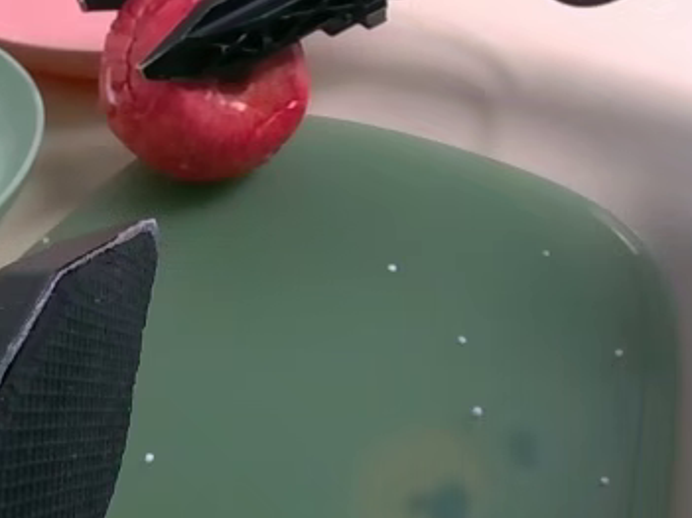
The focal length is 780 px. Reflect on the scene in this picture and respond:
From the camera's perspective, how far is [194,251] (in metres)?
0.269

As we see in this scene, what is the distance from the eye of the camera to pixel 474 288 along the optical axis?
268 mm

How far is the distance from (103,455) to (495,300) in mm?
196

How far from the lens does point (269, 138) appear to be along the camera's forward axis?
27.6cm

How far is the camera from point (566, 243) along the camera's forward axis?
290 millimetres

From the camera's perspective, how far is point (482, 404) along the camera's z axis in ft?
0.768

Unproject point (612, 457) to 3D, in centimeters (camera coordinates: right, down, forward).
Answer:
(7.6, 5.6, 22.4)

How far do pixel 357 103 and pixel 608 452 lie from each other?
0.196 meters

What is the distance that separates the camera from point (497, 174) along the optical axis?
319 millimetres

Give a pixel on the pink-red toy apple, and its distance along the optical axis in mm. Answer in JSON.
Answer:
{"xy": [207, 130], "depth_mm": 259}

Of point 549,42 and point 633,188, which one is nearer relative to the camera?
point 633,188

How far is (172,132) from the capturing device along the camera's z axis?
25.7cm

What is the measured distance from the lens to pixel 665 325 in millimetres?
264

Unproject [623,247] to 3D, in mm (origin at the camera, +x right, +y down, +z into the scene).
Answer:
(105, -5, 292)

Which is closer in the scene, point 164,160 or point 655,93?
point 164,160

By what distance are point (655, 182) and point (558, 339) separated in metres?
0.116

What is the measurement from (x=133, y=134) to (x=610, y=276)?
17.5 centimetres

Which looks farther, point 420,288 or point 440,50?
point 440,50
